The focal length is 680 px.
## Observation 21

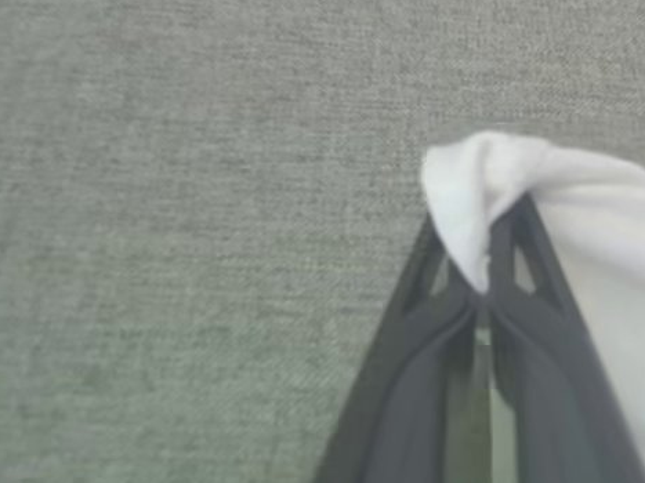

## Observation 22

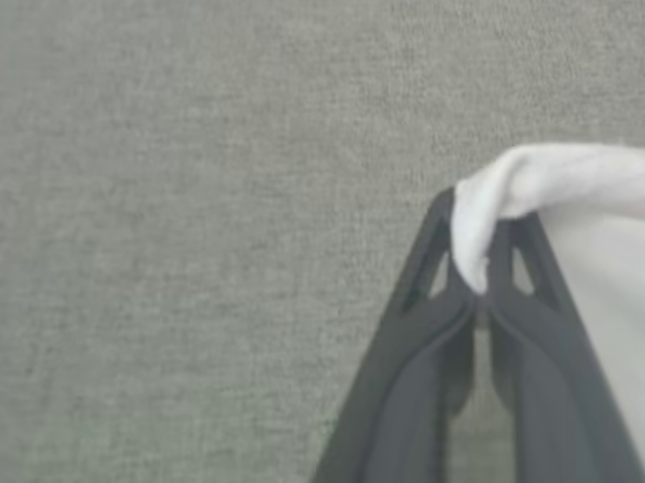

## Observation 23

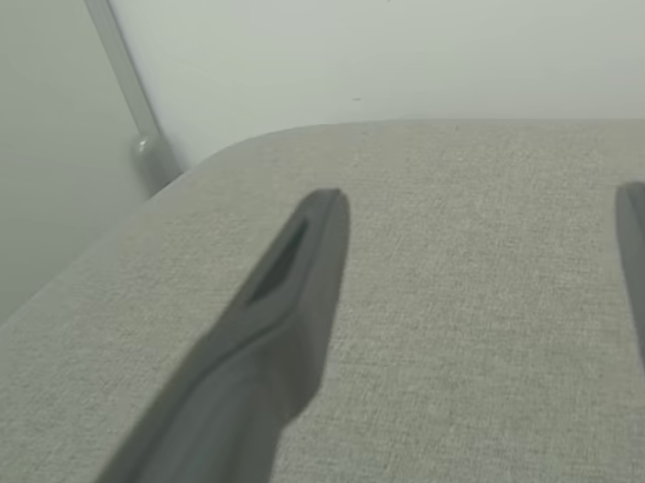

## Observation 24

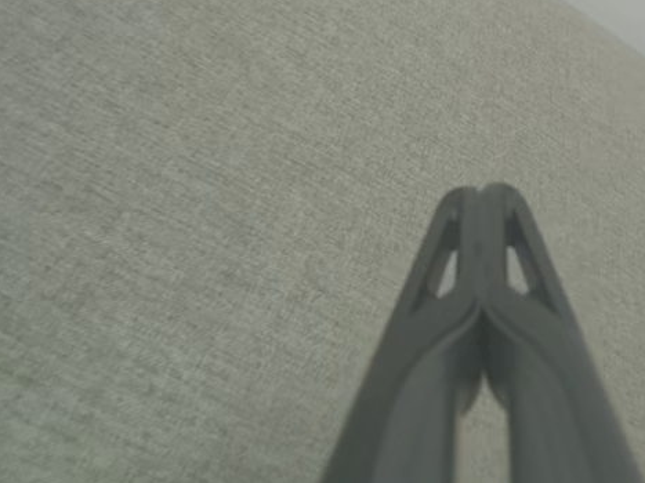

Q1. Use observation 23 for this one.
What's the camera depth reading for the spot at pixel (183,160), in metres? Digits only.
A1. 0.959

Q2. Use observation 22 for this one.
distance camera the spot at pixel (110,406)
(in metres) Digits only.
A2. 0.160

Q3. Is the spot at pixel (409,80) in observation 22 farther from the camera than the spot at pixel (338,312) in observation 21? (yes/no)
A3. Yes

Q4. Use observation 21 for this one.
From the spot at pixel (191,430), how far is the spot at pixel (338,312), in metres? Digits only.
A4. 0.028

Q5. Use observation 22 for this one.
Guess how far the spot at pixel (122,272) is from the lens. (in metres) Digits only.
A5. 0.176

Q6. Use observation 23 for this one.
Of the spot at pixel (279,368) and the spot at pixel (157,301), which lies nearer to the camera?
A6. spot at pixel (279,368)

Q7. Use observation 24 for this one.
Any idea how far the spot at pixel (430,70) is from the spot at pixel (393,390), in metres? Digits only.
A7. 0.231

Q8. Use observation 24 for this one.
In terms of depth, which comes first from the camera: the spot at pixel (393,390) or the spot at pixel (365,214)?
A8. spot at pixel (393,390)

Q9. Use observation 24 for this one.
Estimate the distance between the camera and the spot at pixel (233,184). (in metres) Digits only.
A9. 0.211

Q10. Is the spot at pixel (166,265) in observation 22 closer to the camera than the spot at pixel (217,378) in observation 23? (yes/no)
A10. No

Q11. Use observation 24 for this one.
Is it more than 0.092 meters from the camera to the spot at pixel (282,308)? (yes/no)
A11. Yes

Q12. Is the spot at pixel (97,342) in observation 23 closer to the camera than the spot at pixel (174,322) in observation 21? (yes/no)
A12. No

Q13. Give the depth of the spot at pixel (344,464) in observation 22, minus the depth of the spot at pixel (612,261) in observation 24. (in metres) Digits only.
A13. -0.193

